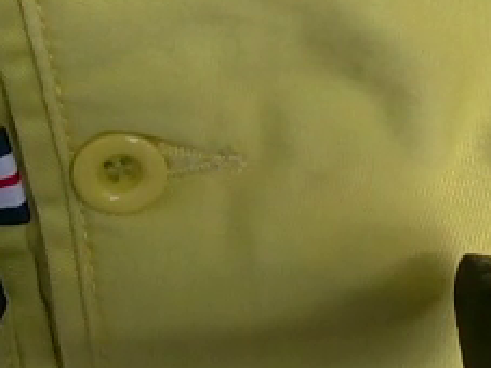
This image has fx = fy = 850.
Q1. Please say whether the button at [117, 169] is narrow enough for gripper fingers that open to 3 centimeters. Answer yes or no.
A1. yes

Q2. Horizontal centring check: should the button at [117, 169] move left or right, with the camera held still?
A2. right

